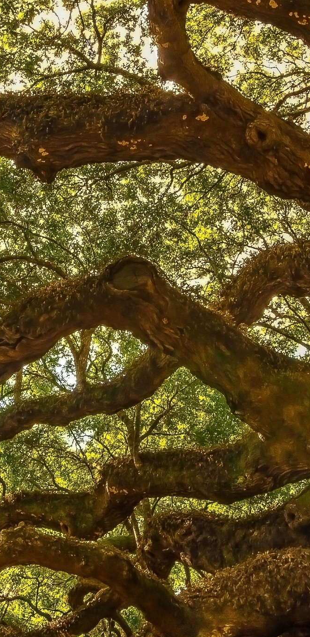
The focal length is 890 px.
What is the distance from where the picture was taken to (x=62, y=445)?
15773 mm

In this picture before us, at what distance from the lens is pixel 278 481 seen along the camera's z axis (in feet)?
30.6

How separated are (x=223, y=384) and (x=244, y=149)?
7.18ft

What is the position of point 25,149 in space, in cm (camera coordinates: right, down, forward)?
(-117, -153, 795)

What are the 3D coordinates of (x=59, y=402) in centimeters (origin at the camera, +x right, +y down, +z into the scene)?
(-103, 90, 969)

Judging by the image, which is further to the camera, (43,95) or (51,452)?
(51,452)

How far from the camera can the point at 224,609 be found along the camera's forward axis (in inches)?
348

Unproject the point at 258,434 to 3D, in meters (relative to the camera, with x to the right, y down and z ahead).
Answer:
(1.05, 1.17, 9.16)

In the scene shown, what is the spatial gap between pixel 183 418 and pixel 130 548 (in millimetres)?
3262

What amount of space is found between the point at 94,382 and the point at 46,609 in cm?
774

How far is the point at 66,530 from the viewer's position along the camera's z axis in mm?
10537

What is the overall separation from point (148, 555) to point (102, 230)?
4995mm

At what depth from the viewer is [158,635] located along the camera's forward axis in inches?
337

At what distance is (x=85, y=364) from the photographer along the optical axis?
12885mm

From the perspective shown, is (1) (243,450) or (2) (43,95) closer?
(2) (43,95)

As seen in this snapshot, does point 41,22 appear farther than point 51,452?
No

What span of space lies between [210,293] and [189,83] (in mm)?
7034

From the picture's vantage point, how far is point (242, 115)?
26.0 feet

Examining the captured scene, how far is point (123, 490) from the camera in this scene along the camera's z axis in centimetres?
1018

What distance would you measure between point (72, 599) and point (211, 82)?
7074 millimetres

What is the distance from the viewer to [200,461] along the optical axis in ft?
33.0

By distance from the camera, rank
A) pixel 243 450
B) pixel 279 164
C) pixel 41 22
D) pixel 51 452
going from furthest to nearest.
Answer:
pixel 51 452, pixel 41 22, pixel 243 450, pixel 279 164

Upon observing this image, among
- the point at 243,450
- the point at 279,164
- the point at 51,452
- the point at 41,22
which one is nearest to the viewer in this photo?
the point at 279,164
